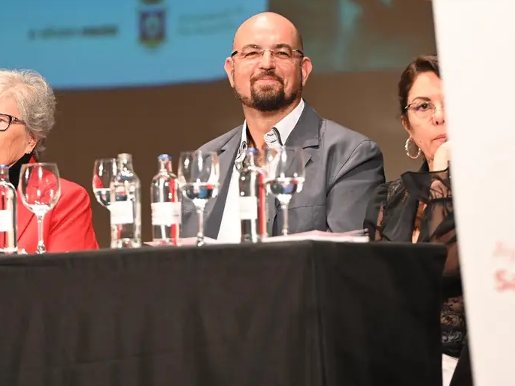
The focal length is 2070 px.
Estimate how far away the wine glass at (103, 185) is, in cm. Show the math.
Edges: (111, 158), (105, 207)
Actual size: about 11.1 cm
Size in the image = sqrt((111 - 105)^2 + (207 - 158)^2) = 49 px
Distance from the camera = focal length * actual size / size in the image = 2070 * 11.1 / 49 = 468.9 cm
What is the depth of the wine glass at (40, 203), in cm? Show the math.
Edges: (39, 162), (39, 253)
Actual size: about 20.5 cm
Size in the image = 253 - 162 = 91 px
Distance from the camera = focal length * actual size / size in the image = 2070 * 20.5 / 91 = 466.3 cm
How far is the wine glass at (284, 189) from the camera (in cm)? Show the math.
Edges: (282, 146), (287, 235)
Actual size: about 18.6 cm
Size in the image = sqrt((287 - 282)^2 + (235 - 146)^2) = 89 px
Distance from the camera = focal length * actual size / size in the image = 2070 * 18.6 / 89 = 432.6 cm
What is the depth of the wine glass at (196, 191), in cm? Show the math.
Edges: (198, 150), (198, 245)
Actual size: about 20.0 cm
Size in the image = 245 - 150 = 95 px
Distance from the camera = focal length * actual size / size in the image = 2070 * 20.0 / 95 = 435.8 cm
